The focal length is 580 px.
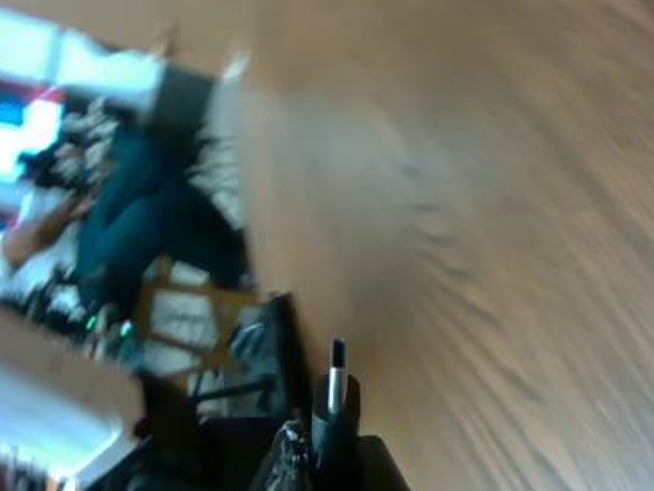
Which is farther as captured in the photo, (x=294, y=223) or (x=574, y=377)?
(x=294, y=223)

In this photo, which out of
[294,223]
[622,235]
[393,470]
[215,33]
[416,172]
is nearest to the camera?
[393,470]

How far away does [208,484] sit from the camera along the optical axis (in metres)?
0.383

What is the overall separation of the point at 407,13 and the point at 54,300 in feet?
5.167

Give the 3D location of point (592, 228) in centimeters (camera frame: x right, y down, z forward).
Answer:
(12.1, -0.8, 25.9)

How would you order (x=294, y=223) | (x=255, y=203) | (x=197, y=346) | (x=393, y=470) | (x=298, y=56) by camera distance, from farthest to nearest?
(x=197, y=346) > (x=255, y=203) > (x=298, y=56) > (x=294, y=223) > (x=393, y=470)

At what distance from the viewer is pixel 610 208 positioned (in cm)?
25.2

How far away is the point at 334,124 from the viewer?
510 millimetres

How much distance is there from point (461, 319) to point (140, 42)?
617 mm

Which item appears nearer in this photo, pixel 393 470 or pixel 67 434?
pixel 393 470

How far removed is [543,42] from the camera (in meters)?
0.300

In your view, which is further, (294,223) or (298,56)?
(298,56)

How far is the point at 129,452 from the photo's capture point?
1.134 feet

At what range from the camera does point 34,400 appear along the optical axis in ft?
1.022

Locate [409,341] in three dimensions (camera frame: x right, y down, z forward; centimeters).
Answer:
(5.4, 6.2, 37.3)

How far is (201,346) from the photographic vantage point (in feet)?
8.269

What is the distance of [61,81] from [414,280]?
334.2 cm

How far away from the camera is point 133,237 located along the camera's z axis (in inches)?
74.81

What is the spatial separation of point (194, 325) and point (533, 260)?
247.5 centimetres

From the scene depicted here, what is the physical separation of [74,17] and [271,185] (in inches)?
13.37

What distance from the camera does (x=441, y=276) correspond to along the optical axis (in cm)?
35.3

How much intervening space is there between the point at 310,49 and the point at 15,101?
304.2 cm

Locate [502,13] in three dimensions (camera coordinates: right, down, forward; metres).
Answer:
(0.102, -0.134, 0.332)
